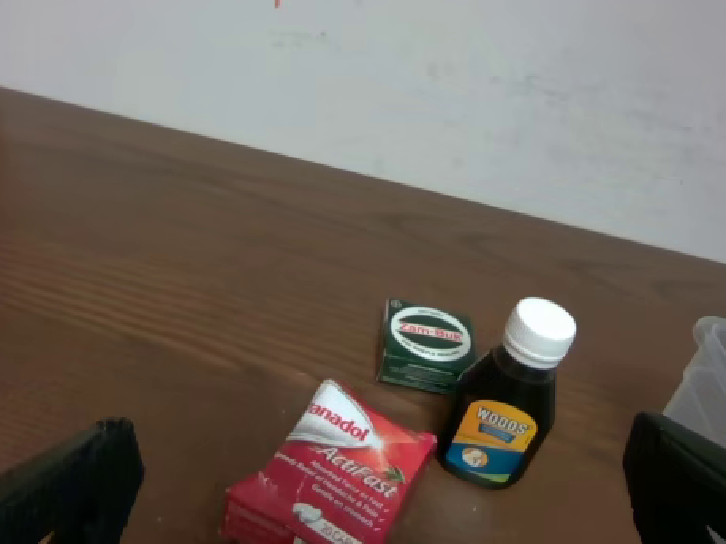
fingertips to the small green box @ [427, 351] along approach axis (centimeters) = 20.3
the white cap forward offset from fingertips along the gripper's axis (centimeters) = 12.4
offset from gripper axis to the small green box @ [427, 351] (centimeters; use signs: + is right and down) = [3.7, 12.8]
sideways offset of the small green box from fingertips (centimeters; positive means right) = 3.7
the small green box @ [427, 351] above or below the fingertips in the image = above
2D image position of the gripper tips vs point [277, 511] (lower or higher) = higher
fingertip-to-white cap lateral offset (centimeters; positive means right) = 7.8
